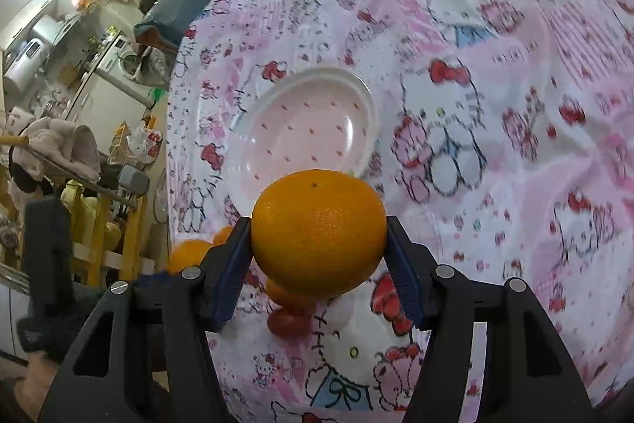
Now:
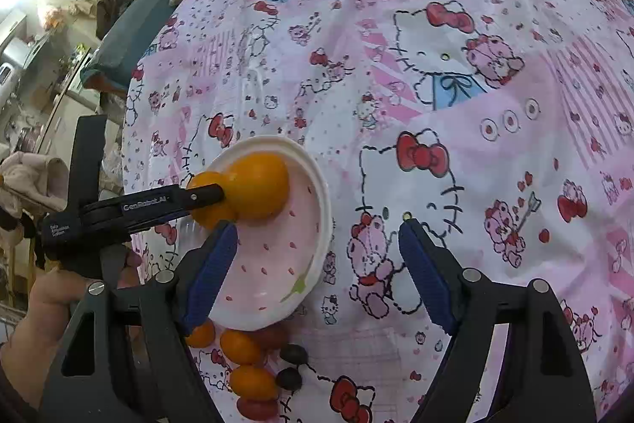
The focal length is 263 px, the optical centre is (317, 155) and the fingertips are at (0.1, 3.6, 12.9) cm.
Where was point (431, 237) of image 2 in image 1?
[461, 127]
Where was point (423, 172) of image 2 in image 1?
[451, 83]
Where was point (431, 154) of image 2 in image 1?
[456, 72]
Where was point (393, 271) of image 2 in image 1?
[433, 155]
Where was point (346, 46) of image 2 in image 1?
[387, 8]
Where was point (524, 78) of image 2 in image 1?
[525, 27]
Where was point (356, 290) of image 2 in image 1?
[401, 174]
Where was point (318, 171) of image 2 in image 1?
[366, 90]
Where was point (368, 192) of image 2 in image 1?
[407, 101]
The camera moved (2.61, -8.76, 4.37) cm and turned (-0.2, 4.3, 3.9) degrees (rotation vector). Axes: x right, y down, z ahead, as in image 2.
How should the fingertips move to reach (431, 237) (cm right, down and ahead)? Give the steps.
Match in image 1: (461, 127)
Lens distortion: too large to triangulate
Depth ≈ 16.1 cm
Right of the camera ≈ 7.8 cm
Down from the camera ≈ 5.6 cm
Offset = (right, down, depth) − fingertips = (7.8, 5.6, 16.1) − (0.1, 3.6, 12.9) = (7.7, 2.0, 3.2) cm
Between the fingers? no
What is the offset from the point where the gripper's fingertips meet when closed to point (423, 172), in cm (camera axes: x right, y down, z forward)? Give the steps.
Match in image 1: (451, 83)
Lens distortion: too large to triangulate
Depth ≈ 18.1 cm
Right of the camera ≈ 7.8 cm
Down from the camera ≈ 1.3 cm
Offset = (right, down, depth) − fingertips = (7.8, 1.3, 18.1) − (0.1, 3.6, 12.9) = (7.7, -2.3, 5.2) cm
Between the fingers? no
